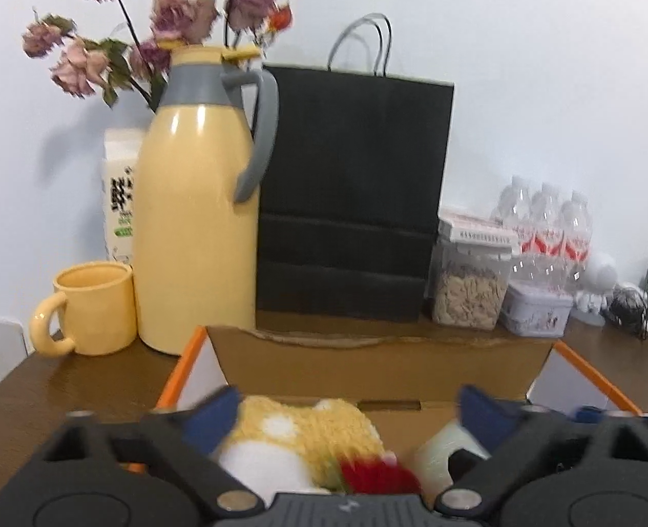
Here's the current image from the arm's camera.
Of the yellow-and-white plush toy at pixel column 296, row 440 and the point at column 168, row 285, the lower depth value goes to the yellow-and-white plush toy at pixel column 296, row 440.
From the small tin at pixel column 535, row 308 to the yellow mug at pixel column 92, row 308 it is 568 millimeters.
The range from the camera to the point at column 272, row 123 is 323 millimeters.
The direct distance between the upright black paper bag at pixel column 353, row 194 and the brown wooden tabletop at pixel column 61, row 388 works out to 403 millimeters.
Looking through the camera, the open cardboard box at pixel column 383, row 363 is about 312 millimeters away.
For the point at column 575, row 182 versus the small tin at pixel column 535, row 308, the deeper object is the point at column 575, row 182.
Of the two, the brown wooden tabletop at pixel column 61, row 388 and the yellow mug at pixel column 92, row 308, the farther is the yellow mug.
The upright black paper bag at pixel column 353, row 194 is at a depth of 485 millimeters.
